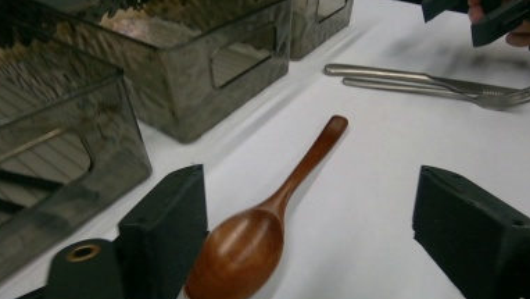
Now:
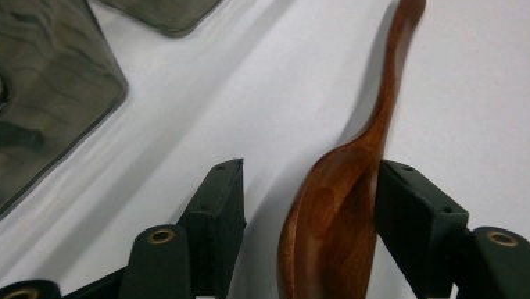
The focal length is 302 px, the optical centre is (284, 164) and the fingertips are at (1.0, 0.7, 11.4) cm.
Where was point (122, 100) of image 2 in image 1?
[147, 178]
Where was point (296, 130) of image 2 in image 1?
[246, 199]
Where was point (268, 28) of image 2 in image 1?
[244, 139]
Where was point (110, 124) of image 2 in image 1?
[137, 191]
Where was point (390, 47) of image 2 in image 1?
[307, 155]
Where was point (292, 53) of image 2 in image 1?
[256, 155]
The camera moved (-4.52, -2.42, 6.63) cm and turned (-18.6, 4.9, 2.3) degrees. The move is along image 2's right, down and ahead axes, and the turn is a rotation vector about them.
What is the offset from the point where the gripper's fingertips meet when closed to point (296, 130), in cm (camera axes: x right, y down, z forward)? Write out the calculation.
Same point in image 1: (246, 199)
Lens distortion: small
With the camera's turn undone = (246, 199) rotated by (18.6, -4.9, -2.3) degrees = (218, 102)
Disparity in x = 218 − 296 = -78 px
Pixels from centre = 218 − 284 = -66 px
Depth = (focal length × move right − pixels from centre × move ahead) ÷ disparity = (302 × (-4.52) − (-66) × 6.63) ÷ (-78) = (-1365.04 − (-437.58)) ÷ (-78) = -927.46 ÷ (-78) = 11.9 cm
Right of the camera = (x − centre x) × depth ÷ focal length = (296 − 284) × 11.9 ÷ 302 = 0.5 cm
Down from the camera = (y − centre y) × depth ÷ focal length = (130 − 164) × 11.9 ÷ 302 = -1.3 cm
From the fingertips = (right, down, depth) − fingertips = (0.5, -1.3, 11.9) − (1.0, 0.7, 11.4) = (-0.5, -2.0, 0.5) cm
Between the fingers? no
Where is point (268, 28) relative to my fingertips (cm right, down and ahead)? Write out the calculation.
Same point in image 1: (244, 139)
Lens distortion: small
With the camera's turn undone = (244, 139) rotated by (18.6, -4.9, -2.3) degrees = (209, 35)
Disparity in x = 209 − 268 = -59 px
Pixels from centre = 209 − 284 = -75 px
Depth = (focal length × move right − pixels from centre × move ahead) ÷ disparity = (302 × (-4.52) − (-75) × 6.63) ÷ (-59) = (-1365.04 − (-497.25)) ÷ (-59) = -867.79 ÷ (-59) = 14.7 cm
Right of the camera = (x − centre x) × depth ÷ focal length = (268 − 284) × 14.7 ÷ 302 = -0.8 cm
Down from the camera = (y − centre y) × depth ÷ focal length = (28 − 164) × 14.7 ÷ 302 = -6.6 cm
From the fingertips = (right, down, depth) − fingertips = (-0.8, -6.6, 14.7) − (1.0, 0.7, 11.4) = (-1.8, -7.3, 3.3) cm
Between the fingers? no
